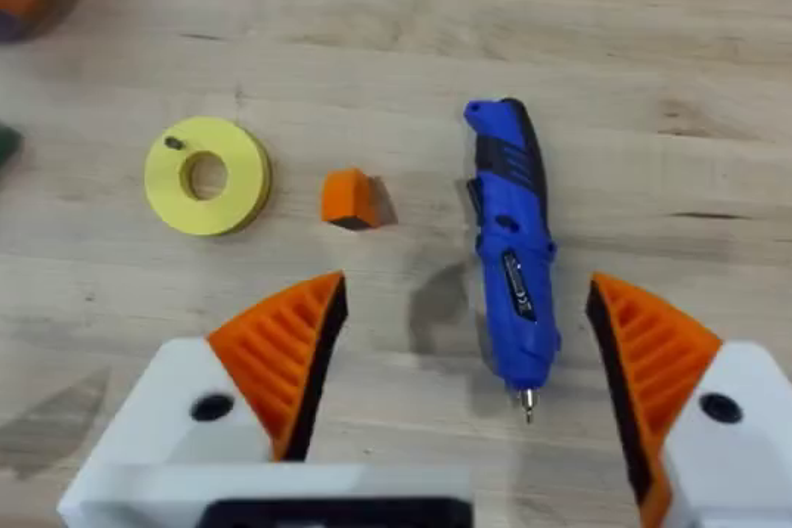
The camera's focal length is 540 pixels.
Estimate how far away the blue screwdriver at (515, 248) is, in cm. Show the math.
True span ≈ 20.7 cm
Endpoints: (495, 101), (536, 393)
Span in the image = √((536 − 495)² + (393 − 101)²) = 295 px
Depth = focal length × true span ÷ span in the image = 540 × 20.7 ÷ 295 = 37.9 cm
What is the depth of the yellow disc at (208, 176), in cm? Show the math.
True span ≈ 9.4 cm
Endpoints: (145, 176), (269, 176)
Span in the image = 269 − 145 = 124 px
Depth = focal length × true span ÷ span in the image = 540 × 9.4 ÷ 124 = 40.9 cm
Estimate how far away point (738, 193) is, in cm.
40.7
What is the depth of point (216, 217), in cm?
40.2
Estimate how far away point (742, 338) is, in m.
0.404
